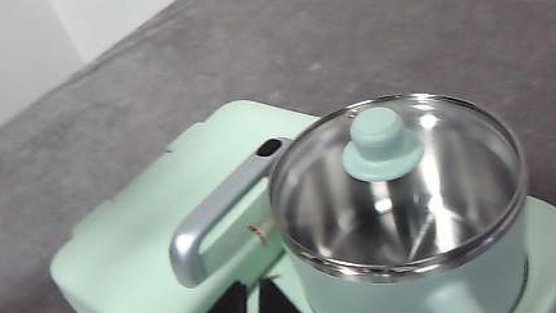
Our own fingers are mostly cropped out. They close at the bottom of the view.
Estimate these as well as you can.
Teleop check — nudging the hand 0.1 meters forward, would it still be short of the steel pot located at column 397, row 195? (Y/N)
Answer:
Y
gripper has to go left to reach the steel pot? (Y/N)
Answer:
N
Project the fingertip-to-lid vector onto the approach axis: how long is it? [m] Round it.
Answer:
0.24 meters
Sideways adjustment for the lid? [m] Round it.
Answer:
0.11 meters to the right
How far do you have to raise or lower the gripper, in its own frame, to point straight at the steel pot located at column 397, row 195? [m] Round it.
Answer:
0.09 meters down
